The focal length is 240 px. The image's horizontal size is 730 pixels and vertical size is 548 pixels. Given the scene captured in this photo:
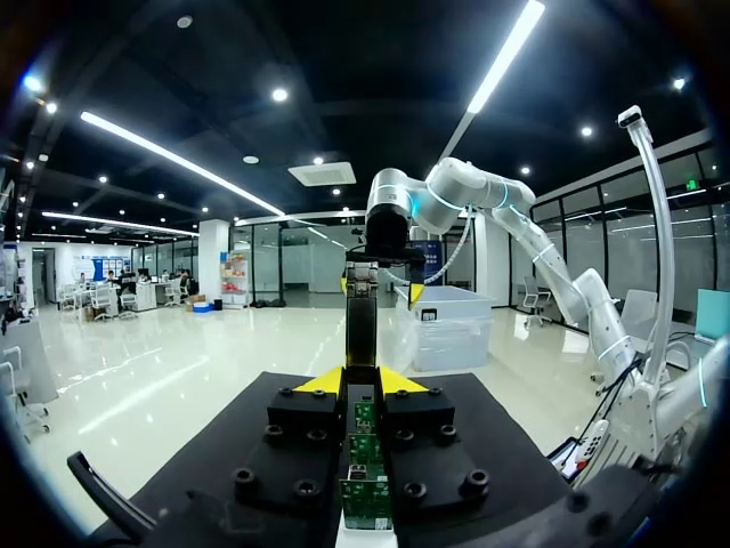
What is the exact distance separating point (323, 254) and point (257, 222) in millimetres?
2032

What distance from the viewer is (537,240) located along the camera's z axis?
1.938 ft

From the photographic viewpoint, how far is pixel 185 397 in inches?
58.05

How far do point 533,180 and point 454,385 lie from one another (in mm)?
4504

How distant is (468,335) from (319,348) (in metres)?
1.85

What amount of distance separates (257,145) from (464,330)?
11.209ft

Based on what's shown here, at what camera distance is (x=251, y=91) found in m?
1.60

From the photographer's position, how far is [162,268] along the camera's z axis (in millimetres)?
5526

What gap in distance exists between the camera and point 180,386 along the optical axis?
1.62 meters

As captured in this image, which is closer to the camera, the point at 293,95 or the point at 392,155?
the point at 293,95

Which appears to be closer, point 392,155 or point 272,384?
point 272,384

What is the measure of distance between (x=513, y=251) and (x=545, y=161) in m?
2.62

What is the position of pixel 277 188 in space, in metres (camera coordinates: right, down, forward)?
(-1.766, -1.752, 4.275)

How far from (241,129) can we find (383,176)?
275.4cm

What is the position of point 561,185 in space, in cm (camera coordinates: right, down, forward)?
(375.6, -178.7, 324.8)

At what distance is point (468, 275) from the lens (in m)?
5.30

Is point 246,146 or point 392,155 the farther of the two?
point 392,155

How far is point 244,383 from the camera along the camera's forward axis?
1.95 metres

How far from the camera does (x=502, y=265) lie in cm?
494.3

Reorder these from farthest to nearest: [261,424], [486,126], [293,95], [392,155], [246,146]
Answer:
[392,155], [246,146], [486,126], [293,95], [261,424]

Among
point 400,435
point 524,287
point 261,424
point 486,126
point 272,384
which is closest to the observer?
point 400,435

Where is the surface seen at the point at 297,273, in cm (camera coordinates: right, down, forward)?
(-172.0, -11.1, 571.2)

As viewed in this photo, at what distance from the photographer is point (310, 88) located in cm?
174.0
